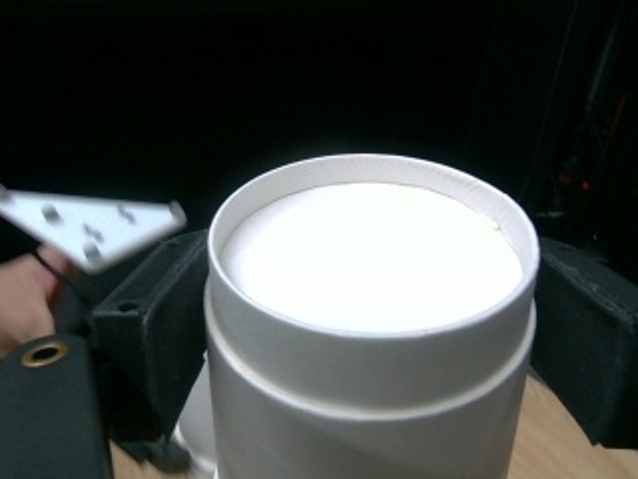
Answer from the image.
If I'm looking through this camera, how far away is point 262,138 (m)? Digits only.

1.214

How far away from the viewer does point 373,408 sit (m)? Digits only.

0.065

Quick one: how much further out is point 603,66 than point 499,172 (m)? Digits only.

0.251

point 12,344 vs point 148,150, which is further away

point 148,150

Length of the straight line joining point 365,458 and point 603,66 (m)? Digits only.

2.120

Is the gap between the camera and point 365,458 smaller than 0.032 metres?

no

How far do you reckon point 373,408 is from point 148,150 (m)? Digits only.

1.085

